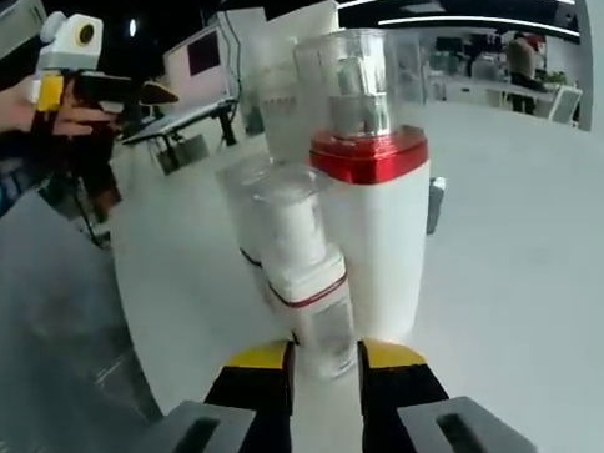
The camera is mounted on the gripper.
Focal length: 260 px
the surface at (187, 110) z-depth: 66.4 centimetres.
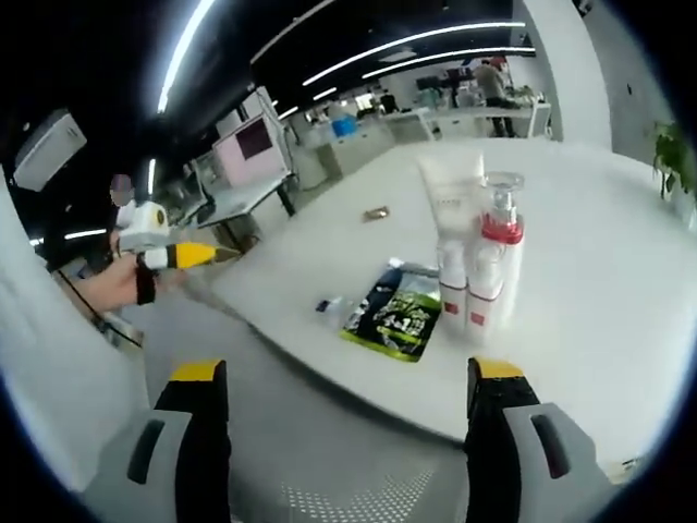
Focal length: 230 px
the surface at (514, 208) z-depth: 14.4 centimetres.
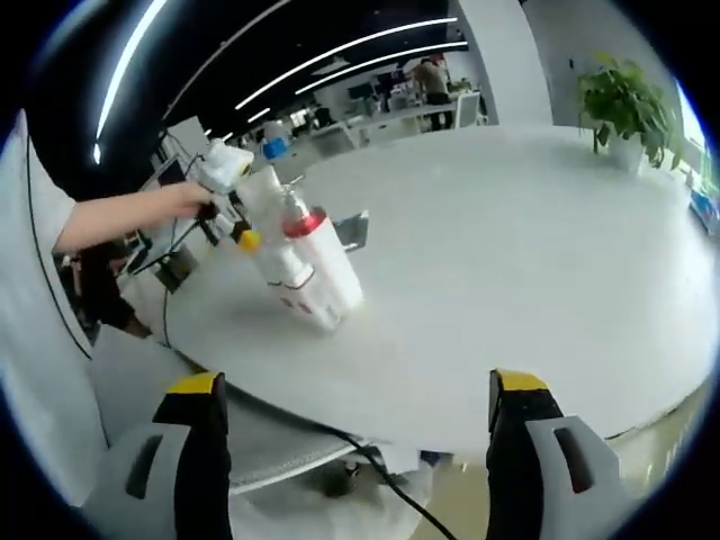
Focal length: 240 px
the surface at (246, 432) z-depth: 19.9 centimetres.
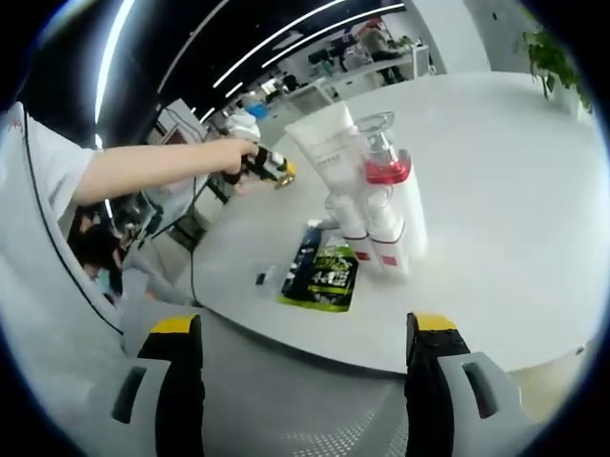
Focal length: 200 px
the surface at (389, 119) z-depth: 12.3 centimetres.
